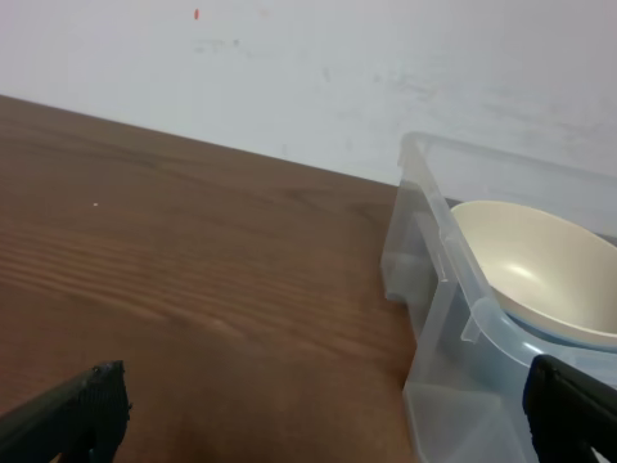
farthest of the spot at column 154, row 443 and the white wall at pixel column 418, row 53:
The white wall at pixel column 418, row 53
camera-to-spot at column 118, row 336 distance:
301 mm
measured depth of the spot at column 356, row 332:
351 mm
